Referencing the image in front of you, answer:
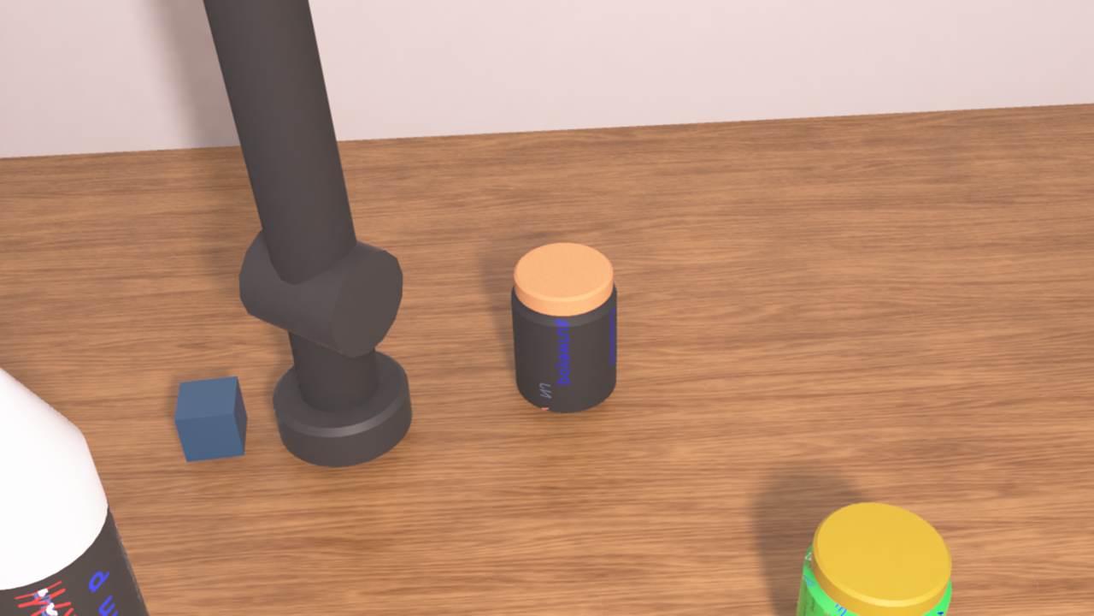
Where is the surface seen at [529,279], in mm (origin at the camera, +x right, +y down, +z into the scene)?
(-11, -19, 787)

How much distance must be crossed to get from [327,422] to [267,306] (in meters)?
0.089

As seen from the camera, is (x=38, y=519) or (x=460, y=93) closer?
(x=38, y=519)

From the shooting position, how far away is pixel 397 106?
3.678 feet

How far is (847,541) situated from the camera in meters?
0.609

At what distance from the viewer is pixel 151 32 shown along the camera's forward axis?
1.066m

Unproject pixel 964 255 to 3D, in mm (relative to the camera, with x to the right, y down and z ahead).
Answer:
(332, -42, 965)

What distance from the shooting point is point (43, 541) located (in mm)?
528

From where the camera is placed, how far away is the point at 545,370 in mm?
805

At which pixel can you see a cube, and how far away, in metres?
[211, 418], 0.787 metres

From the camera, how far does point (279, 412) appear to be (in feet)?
2.604

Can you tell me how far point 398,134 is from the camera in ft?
3.737

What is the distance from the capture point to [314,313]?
0.722 meters

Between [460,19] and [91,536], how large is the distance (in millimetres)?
644

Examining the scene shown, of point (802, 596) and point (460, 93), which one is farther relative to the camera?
point (460, 93)

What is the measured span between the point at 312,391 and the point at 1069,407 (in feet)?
1.665

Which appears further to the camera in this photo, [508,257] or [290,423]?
[508,257]

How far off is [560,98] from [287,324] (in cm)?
46.4
